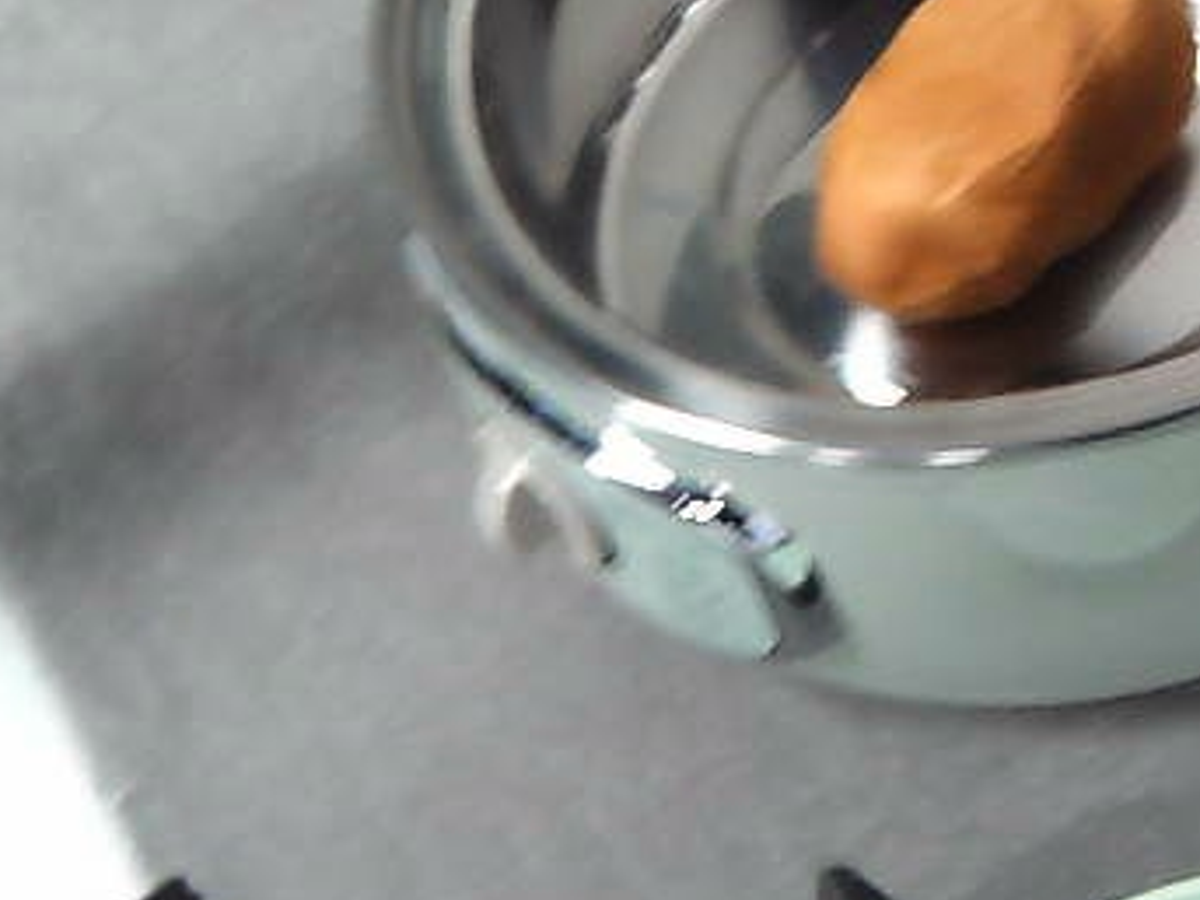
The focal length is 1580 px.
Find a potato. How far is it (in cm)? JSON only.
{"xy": [1019, 106], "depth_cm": 30.7}
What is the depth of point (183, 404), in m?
0.487
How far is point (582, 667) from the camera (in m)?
0.406
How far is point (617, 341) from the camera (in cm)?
28.9
